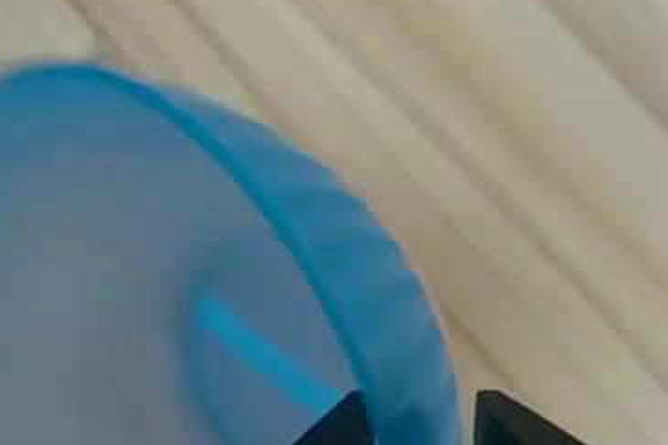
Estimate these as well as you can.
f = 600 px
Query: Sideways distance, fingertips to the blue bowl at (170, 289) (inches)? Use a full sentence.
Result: In the left-right direction, the blue bowl at (170, 289) is displaced from the claw by 3.1 in to the left.
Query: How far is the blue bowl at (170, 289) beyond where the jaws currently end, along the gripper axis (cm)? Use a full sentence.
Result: Along the tool axis, the blue bowl at (170, 289) sits beyond the tool tip by 8.8 cm.
